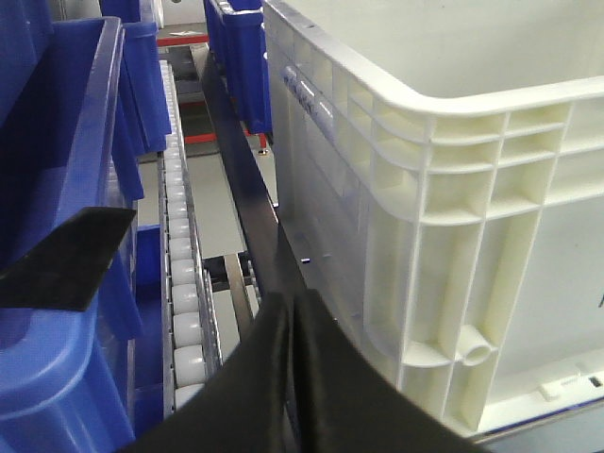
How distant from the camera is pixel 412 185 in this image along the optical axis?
200mm

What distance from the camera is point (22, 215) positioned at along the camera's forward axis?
1.629ft

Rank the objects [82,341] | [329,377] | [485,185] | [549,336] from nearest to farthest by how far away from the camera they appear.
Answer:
[329,377]
[82,341]
[485,185]
[549,336]

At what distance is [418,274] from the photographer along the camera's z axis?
0.224m

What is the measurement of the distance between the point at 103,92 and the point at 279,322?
0.276 metres

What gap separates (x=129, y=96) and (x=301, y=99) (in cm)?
32.5

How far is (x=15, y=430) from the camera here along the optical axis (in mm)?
136

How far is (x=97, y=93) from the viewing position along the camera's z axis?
12.57 inches

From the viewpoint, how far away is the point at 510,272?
0.751ft

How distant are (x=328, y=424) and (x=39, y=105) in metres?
0.583

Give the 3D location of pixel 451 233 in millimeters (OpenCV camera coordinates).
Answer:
(72, 13, 210)

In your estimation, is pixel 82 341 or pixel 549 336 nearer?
pixel 82 341

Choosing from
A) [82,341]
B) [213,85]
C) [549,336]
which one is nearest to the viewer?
[82,341]

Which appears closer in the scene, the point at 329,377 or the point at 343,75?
the point at 329,377

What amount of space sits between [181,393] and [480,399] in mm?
196

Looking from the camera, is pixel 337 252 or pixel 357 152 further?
pixel 337 252

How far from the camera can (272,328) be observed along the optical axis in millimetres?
96

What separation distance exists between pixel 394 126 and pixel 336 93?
6.6cm

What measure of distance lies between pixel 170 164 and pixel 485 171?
1.630 feet

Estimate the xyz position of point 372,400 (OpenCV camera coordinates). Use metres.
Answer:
(0.013, 0.030, 0.073)

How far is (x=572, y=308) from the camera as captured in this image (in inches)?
10.48

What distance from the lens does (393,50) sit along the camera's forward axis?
0.454 metres

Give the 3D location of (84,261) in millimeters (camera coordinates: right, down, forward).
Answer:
(-74, 21, 170)
